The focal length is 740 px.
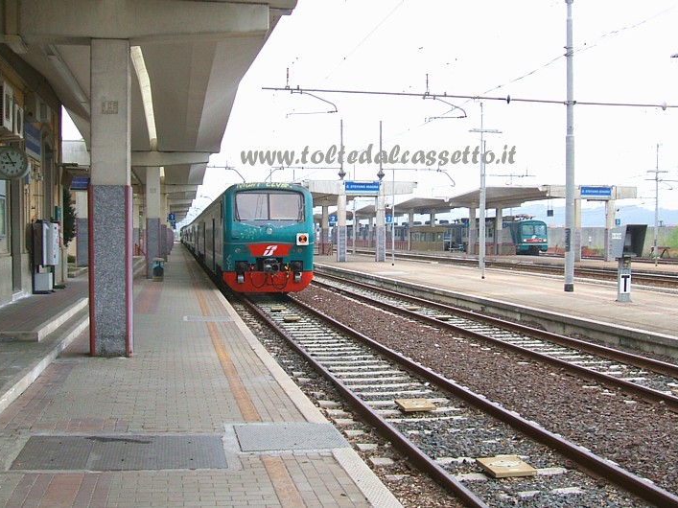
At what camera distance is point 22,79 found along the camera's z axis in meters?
14.3

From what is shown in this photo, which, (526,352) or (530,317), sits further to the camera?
(530,317)

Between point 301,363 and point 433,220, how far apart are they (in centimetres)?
5804

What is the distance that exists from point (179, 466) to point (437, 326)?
941 centimetres

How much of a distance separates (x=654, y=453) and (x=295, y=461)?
119 inches

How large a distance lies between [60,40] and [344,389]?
555 centimetres

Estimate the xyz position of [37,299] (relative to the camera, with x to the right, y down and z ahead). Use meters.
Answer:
(-6.08, 0.92, 14.98)

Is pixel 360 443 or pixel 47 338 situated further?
pixel 47 338

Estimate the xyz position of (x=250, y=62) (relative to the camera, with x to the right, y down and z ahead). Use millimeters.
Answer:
(-1713, -3718, 14366)

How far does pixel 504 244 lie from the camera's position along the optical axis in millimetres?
54352

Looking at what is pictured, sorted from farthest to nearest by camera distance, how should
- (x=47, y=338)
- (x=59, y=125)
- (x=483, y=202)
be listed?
(x=483, y=202) → (x=59, y=125) → (x=47, y=338)

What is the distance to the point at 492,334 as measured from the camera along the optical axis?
13279mm

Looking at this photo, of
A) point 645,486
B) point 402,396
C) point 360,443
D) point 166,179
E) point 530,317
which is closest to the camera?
point 645,486

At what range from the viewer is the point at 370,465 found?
19.3 ft

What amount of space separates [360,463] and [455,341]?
281 inches

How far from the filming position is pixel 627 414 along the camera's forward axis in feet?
24.3

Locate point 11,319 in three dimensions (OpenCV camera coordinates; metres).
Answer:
(-5.08, 1.02, 11.53)

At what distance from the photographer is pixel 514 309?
51.9 ft

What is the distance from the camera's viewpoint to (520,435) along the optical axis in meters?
6.63

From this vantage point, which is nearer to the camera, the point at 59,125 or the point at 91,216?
the point at 91,216

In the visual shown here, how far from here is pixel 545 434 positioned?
20.8 feet

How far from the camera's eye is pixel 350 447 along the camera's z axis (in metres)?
5.74

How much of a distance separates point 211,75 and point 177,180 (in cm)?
2858
